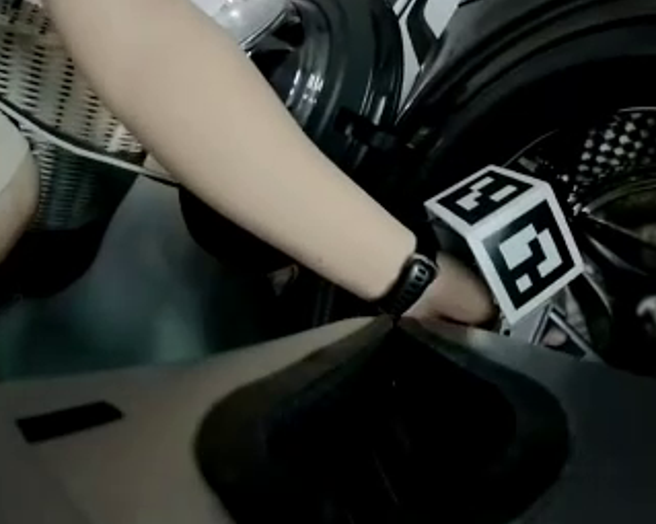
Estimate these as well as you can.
the spot at pixel x=560, y=13 distance from lens (cm): 14.1
Euclidean distance the spot at pixel x=354, y=116 to the spot at pixel x=397, y=29 (cm): 13.0
range the spot at pixel x=365, y=31 to the spot at pixel x=395, y=296 (cm): 30.6
the spot at pixel x=395, y=296 depth estimate (cm): 19.7
range to the spot at pixel x=365, y=31 (cm): 29.5
